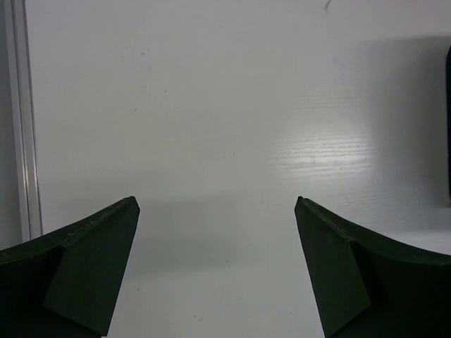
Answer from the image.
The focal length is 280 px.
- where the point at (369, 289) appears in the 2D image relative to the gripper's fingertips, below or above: below
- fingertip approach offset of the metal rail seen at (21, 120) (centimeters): 17.1
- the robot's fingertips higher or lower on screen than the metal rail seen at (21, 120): lower
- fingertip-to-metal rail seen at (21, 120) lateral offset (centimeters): 23.5 left
